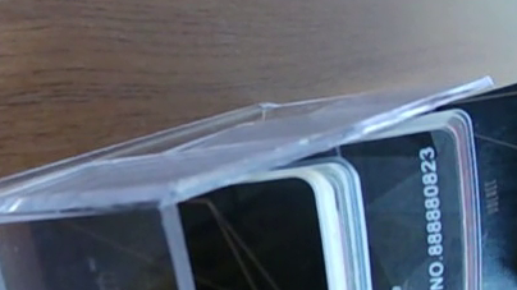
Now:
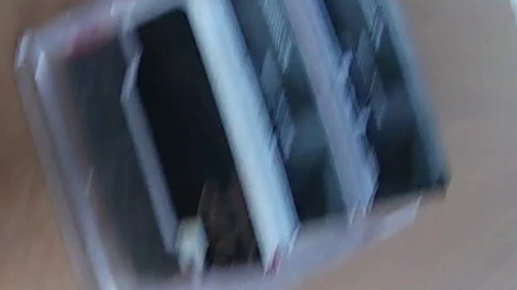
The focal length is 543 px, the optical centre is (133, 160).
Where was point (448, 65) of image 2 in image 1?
hidden
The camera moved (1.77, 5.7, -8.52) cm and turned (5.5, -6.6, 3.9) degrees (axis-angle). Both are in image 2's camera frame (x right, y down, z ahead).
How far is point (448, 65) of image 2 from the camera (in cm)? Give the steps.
Same point in image 1: hidden, so can't triangulate
Depth ≈ 34.1 cm
